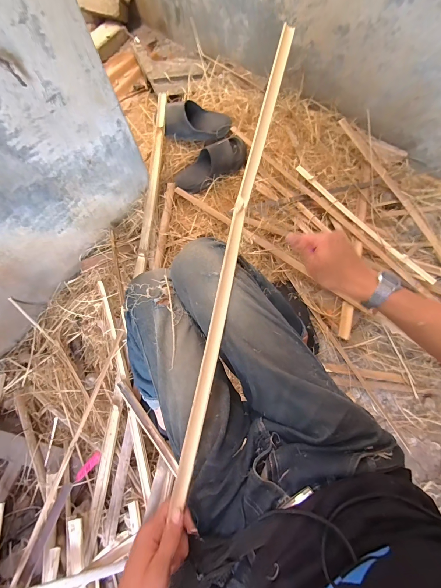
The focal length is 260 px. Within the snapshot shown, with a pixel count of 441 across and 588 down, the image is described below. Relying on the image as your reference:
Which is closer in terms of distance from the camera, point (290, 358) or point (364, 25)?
point (290, 358)

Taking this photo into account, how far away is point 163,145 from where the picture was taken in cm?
95.4

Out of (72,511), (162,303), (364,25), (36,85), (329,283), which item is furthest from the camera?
(364,25)

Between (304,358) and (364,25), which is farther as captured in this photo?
(364,25)

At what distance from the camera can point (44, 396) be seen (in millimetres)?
811

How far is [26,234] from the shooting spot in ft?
2.230

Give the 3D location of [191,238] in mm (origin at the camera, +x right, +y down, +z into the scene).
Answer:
(-100, -191, 907)

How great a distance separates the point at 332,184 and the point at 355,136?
0.182m

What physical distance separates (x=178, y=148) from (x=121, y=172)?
28.5 cm

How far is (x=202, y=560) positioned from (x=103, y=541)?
51.1cm

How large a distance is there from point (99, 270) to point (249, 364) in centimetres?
66.3

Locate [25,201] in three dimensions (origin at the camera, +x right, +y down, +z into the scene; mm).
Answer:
(-469, -223, 626)

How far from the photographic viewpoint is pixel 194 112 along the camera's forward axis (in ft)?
3.006

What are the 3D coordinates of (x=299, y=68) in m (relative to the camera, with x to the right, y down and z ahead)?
(0.307, -0.882, 1.018)

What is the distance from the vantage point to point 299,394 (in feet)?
1.308

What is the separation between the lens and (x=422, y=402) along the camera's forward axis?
2.445ft

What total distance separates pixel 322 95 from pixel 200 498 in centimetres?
130.9

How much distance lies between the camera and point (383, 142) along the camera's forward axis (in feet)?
3.335

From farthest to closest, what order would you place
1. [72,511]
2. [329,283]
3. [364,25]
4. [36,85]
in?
1. [364,25]
2. [72,511]
3. [36,85]
4. [329,283]

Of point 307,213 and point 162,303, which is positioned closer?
point 162,303

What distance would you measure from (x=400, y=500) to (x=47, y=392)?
2.986 feet

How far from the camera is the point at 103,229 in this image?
88.4 centimetres

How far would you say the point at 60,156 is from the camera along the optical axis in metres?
0.630
